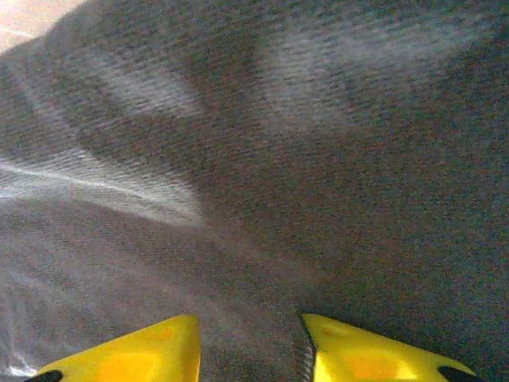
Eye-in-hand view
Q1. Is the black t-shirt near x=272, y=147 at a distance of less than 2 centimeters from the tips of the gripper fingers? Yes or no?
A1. no

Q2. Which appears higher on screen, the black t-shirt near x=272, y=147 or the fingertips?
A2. the black t-shirt near x=272, y=147

